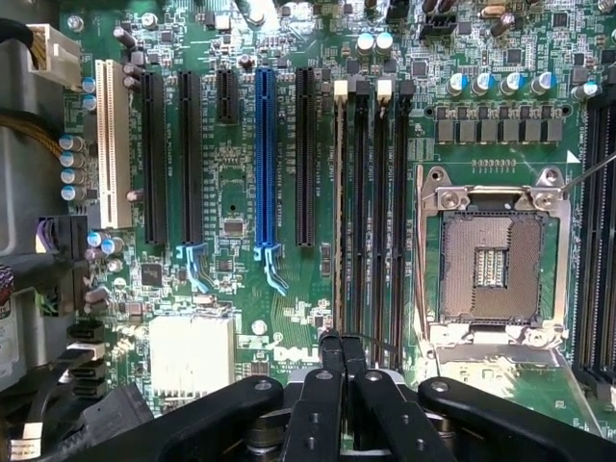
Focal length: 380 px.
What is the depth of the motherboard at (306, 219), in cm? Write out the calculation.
Real size: about 26.8 cm
Endpoints: (88, 219), (601, 219)
Apparent size = 601 - 88 = 513 px
Depth = focal length * real size / apparent size = 380 * 26.8 / 513 = 19.9 cm
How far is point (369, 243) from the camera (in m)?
0.20
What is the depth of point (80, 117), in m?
0.21
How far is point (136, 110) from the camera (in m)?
0.20
